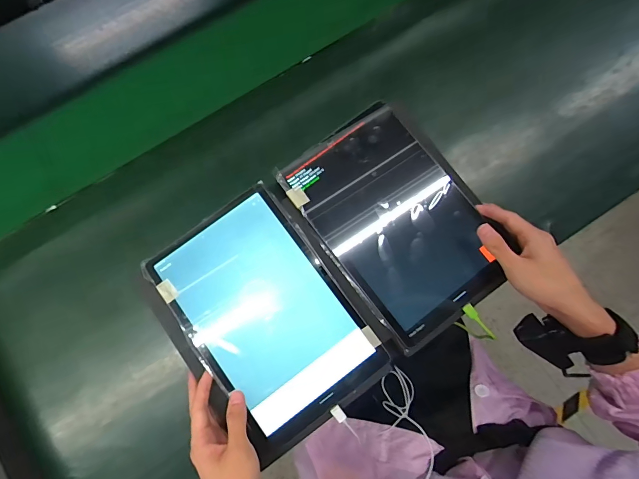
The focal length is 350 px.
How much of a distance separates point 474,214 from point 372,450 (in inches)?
14.21

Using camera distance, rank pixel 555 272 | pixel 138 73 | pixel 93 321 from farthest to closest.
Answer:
pixel 138 73 → pixel 93 321 → pixel 555 272

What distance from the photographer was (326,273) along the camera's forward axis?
1.307 feet

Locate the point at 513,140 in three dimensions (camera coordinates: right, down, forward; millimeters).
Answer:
(257, -131, 458)

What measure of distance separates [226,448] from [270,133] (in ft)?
1.203

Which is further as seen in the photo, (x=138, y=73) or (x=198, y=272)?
(x=138, y=73)

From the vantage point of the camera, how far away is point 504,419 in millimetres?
476

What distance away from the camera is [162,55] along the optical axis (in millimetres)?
499

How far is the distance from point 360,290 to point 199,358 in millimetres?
194

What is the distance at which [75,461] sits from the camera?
1.306 feet

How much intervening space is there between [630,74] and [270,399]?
60.4 centimetres

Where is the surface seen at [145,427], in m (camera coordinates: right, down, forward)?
(-0.199, 0.216, 0.398)

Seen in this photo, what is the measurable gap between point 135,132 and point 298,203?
27.0 cm

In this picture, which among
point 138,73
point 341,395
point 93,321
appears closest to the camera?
point 341,395

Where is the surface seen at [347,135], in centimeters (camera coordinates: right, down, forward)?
(3.5, -12.7, 42.2)

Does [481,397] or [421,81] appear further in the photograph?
[481,397]

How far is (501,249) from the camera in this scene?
1.186ft

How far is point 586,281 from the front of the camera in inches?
58.40

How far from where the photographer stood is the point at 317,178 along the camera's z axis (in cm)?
41.5

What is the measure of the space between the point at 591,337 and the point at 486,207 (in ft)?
0.545

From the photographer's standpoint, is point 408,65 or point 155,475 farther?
point 408,65

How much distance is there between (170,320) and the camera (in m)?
0.392

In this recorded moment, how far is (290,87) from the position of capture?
47.2cm
